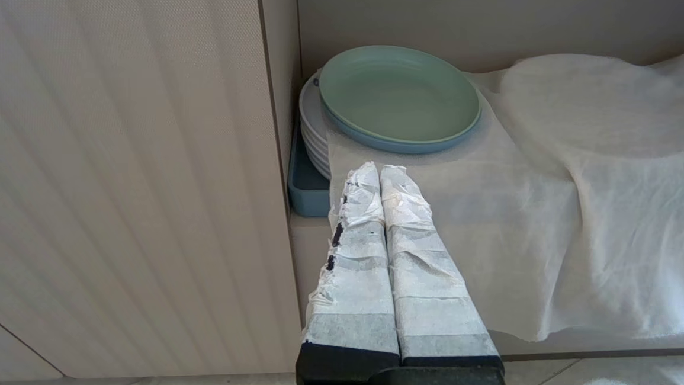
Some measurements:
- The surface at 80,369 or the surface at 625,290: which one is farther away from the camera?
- the surface at 80,369
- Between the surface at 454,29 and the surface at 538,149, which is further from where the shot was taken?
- the surface at 454,29
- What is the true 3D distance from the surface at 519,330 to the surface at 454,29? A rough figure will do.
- approx. 47 cm
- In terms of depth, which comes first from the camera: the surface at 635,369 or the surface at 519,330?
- the surface at 519,330
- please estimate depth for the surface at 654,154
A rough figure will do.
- approx. 43 cm
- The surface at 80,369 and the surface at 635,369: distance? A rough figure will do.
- approx. 99 cm
